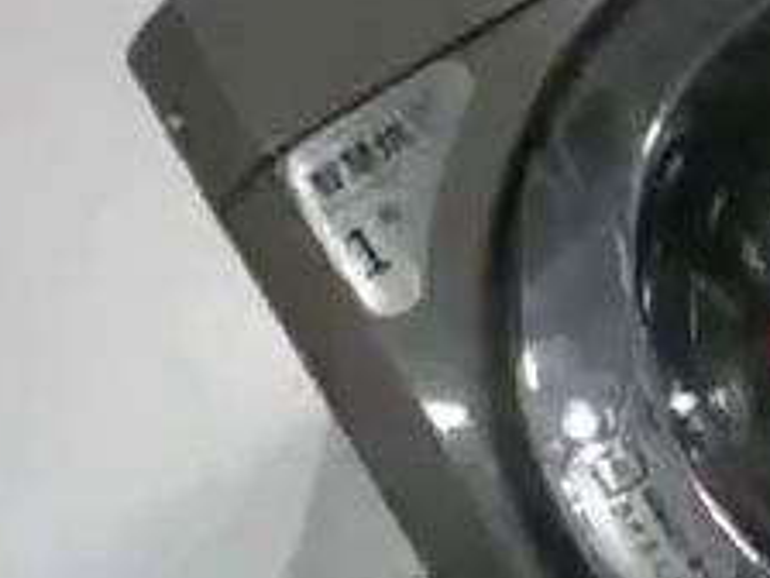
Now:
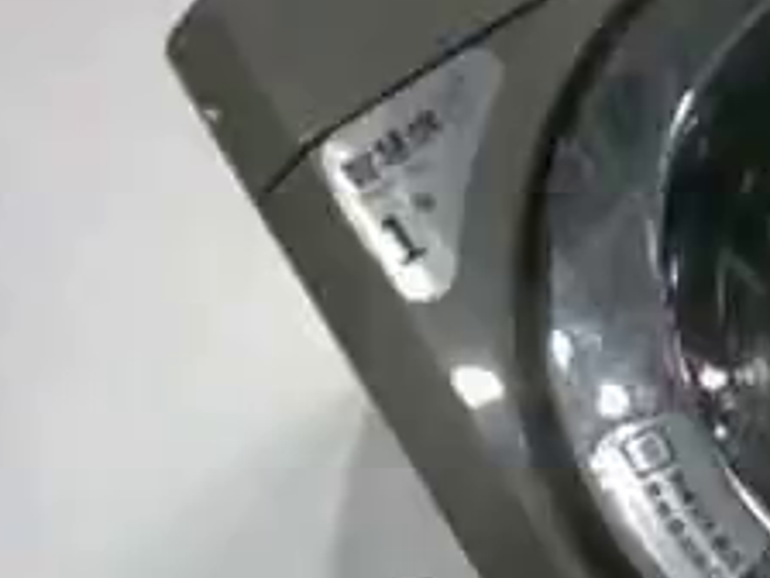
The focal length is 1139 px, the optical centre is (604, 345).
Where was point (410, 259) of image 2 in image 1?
[376, 272]
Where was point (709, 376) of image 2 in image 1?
[680, 398]
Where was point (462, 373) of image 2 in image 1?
[429, 390]
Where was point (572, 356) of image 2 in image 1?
[542, 375]
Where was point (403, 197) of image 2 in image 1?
[370, 210]
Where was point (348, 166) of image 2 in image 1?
[314, 177]
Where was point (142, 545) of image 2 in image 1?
[91, 571]
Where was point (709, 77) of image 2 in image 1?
[682, 93]
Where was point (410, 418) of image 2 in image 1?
[374, 437]
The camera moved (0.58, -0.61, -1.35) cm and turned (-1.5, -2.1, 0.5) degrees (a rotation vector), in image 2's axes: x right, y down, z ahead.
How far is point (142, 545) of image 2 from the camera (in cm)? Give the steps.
Match in image 1: (91, 571)
Lens distortion: small
Without the rotation = (91, 571) rotated by (1.5, 2.1, -0.5) degrees = (145, 541)
Shift in y = 541 - 545 = -4 px, too small to triangulate
Depth by eye: about 133.9 cm
